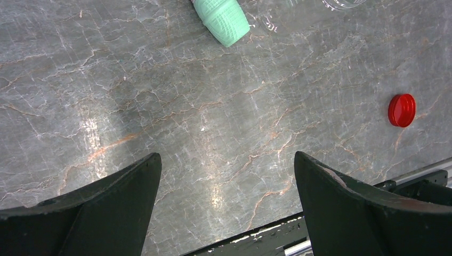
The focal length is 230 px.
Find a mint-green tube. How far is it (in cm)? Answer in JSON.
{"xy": [221, 18], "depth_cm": 24.4}
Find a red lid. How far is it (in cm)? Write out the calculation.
Pixel: (401, 110)
Endpoints: (402, 94), (402, 127)
Apparent size = 127 − 94 = 33 px
True size ≈ 6.4 cm
Distance = focal length × true size / apparent size = 230 × 6.4 / 33 = 44.6 cm
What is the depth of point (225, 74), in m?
0.296
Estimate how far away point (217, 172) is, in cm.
30.7
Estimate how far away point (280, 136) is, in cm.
34.0
